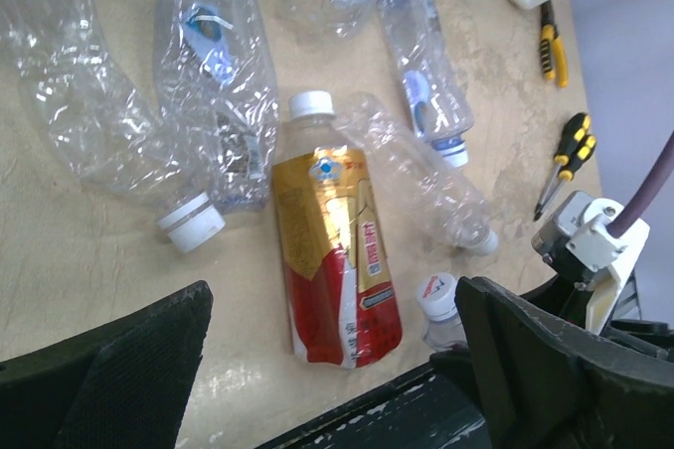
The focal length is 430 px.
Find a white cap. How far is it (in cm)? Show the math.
Pixel: (436, 289)
Opposite edges: (436, 273), (436, 321)
Span in the image = 321 − 273 = 48 px
Physical span ≈ 3.3 cm
Depth = focal length × physical span ÷ span in the image = 430 × 3.3 ÷ 48 = 29.6 cm
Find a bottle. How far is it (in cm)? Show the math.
Pixel: (342, 302)
Opposite edges: (299, 94), (353, 367)
Span in the image = √((353 − 299)² + (367 − 94)²) = 278 px
Physical span ≈ 18.2 cm
Depth = focal length × physical span ÷ span in the image = 430 × 18.2 ÷ 278 = 28.2 cm
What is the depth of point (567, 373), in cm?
7.6
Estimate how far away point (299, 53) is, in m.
0.340
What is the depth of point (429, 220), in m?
0.368
